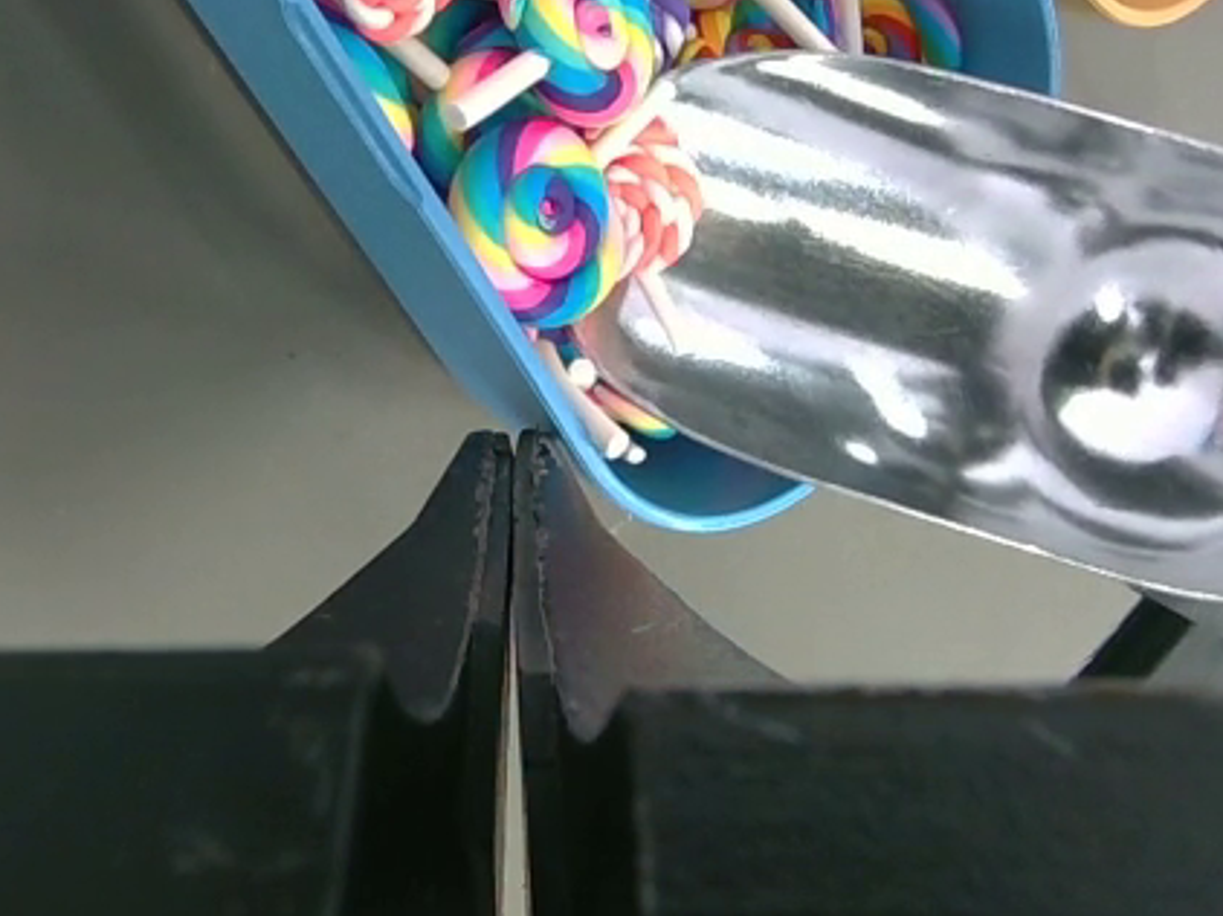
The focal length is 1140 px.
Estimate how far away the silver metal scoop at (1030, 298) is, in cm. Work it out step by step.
Actual size ≈ 5.7 cm
Endpoints: (960, 525), (1089, 113)
Apparent size = √((1089 − 960)² + (525 − 113)²) = 432 px
Distance from the camera = focal length × actual size / apparent size = 1140 × 5.7 / 432 = 15.0 cm
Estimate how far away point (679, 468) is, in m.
0.162
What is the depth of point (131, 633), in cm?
16.5
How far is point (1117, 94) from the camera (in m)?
0.268
